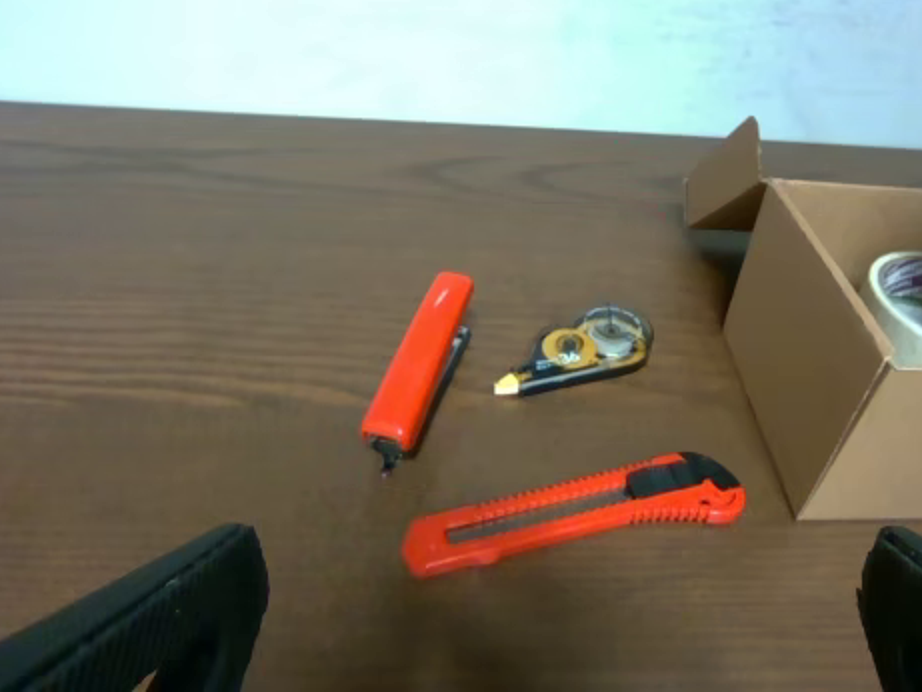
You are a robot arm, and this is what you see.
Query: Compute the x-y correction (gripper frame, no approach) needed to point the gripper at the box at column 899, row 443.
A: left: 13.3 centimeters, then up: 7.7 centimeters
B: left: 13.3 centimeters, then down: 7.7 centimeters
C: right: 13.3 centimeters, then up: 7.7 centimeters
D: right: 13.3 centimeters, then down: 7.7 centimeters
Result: D
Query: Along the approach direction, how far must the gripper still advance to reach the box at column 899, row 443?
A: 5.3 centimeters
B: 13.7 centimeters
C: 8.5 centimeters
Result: B
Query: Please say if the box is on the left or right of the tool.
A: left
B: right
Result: B
